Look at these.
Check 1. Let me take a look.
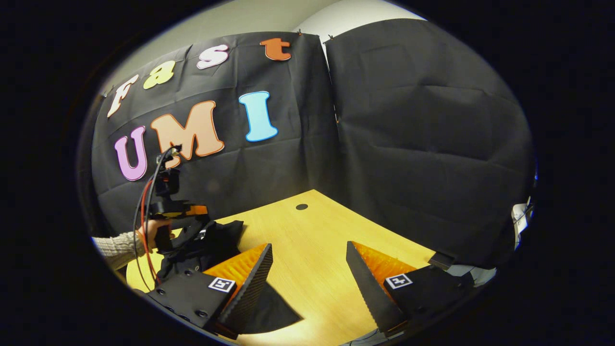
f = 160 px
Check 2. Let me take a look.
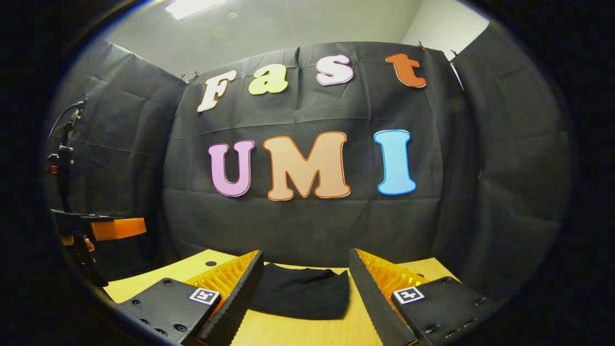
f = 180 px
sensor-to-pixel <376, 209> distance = 65.0 centimetres
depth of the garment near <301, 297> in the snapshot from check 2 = 37.9 centimetres
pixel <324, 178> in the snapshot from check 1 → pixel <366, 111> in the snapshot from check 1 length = 49.5 centimetres
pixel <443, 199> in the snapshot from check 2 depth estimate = 59.1 centimetres
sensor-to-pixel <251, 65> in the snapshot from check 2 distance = 90.6 centimetres
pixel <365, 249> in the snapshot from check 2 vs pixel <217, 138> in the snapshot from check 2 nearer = pixel <365, 249> in the snapshot from check 2
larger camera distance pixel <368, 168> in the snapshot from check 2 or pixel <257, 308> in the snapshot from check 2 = pixel <368, 168> in the snapshot from check 2
